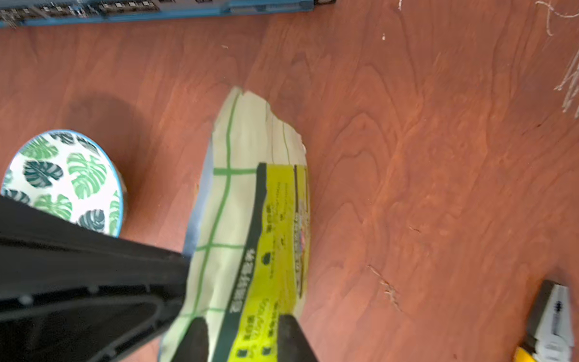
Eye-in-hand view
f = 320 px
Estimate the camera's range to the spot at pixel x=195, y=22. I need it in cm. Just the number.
30.5
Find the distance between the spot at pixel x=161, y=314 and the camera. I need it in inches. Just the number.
4.2
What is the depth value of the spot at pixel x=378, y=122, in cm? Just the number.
29.6
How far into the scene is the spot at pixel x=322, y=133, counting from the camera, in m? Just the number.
0.299
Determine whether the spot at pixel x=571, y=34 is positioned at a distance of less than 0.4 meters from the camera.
Yep
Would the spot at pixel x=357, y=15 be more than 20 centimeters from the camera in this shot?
Yep
